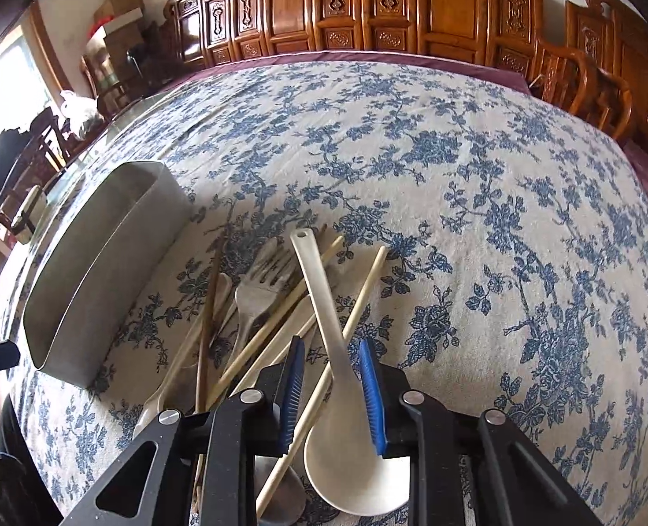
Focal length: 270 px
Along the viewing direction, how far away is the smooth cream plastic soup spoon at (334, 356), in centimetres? The camera is 12.4 centimetres from the smooth cream plastic soup spoon at (334, 356).
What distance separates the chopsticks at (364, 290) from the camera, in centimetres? Maybe 15.4 centimetres.
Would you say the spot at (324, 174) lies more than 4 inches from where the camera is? yep
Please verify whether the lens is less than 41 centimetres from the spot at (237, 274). yep
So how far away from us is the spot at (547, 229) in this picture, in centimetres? Around 16.1 centimetres.
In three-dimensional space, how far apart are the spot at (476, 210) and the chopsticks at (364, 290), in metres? Just about 0.112 metres.
